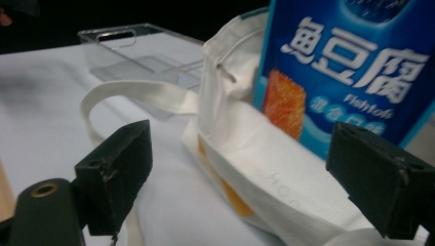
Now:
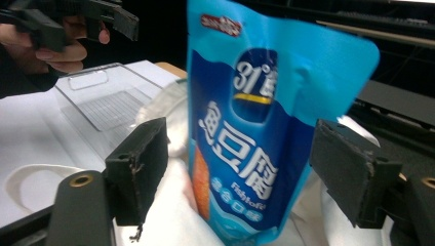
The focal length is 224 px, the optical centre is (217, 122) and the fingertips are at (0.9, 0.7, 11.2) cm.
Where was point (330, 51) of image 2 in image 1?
out of view
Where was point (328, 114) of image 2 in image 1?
out of view
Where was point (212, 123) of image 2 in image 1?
[308, 41]
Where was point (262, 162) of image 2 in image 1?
[393, 61]
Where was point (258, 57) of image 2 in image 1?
out of view
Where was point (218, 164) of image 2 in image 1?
[320, 81]
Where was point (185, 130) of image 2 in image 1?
[249, 70]
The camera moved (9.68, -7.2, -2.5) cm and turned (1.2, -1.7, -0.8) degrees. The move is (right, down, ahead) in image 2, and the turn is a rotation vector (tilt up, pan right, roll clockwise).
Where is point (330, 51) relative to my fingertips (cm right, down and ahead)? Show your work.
Match in image 1: out of view, so can't triangulate
Depth by eye: about 13.3 cm
Right of the camera = (x - centre x) * depth / focal length = (330 - 217) * 13.3 / 224 = 6.7 cm
Down from the camera = (y - centre y) * depth / focal length = (51 - 122) * 13.3 / 224 = -4.2 cm
Offset = (right, down, depth) - fingertips = (6.7, -4.2, 13.3) - (0.9, 0.7, 11.2) = (5.8, -4.9, 2.1) cm
Between the fingers? no
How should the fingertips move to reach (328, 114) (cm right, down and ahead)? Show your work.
Match in image 1: out of view, so can't triangulate
Depth by eye: about 13.7 cm
Right of the camera = (x - centre x) * depth / focal length = (328 - 217) * 13.7 / 224 = 6.8 cm
Down from the camera = (y - centre y) * depth / focal length = (114 - 122) * 13.7 / 224 = -0.5 cm
Offset = (right, down, depth) - fingertips = (6.8, -0.5, 13.7) - (0.9, 0.7, 11.2) = (5.9, -1.2, 2.5) cm
Between the fingers? no
